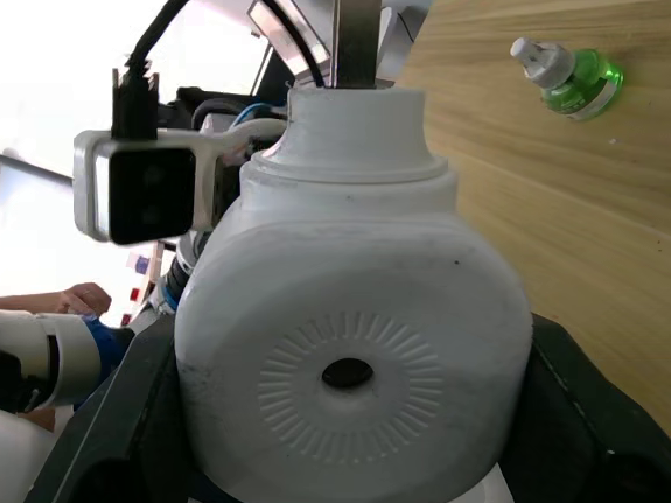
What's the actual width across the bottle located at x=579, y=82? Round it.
About 4cm
